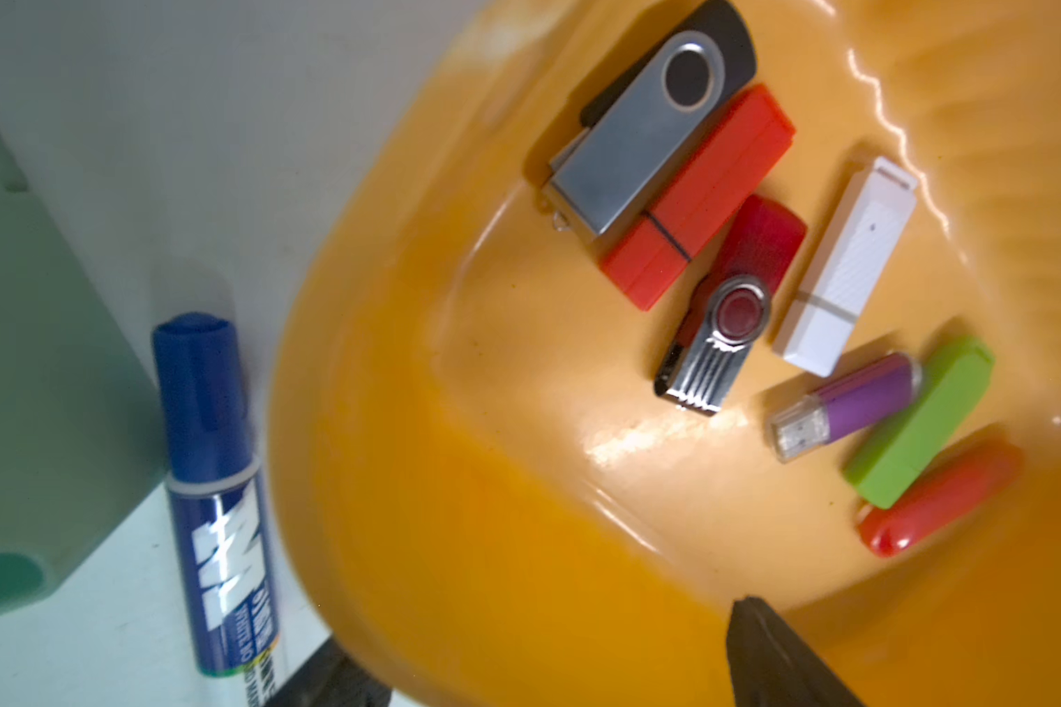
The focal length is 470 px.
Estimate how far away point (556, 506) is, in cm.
13.0
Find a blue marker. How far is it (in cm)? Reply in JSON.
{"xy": [213, 482], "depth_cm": 10.5}
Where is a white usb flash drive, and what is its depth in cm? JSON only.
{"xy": [878, 200], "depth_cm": 11.4}
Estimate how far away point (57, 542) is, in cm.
8.1
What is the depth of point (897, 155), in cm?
11.8
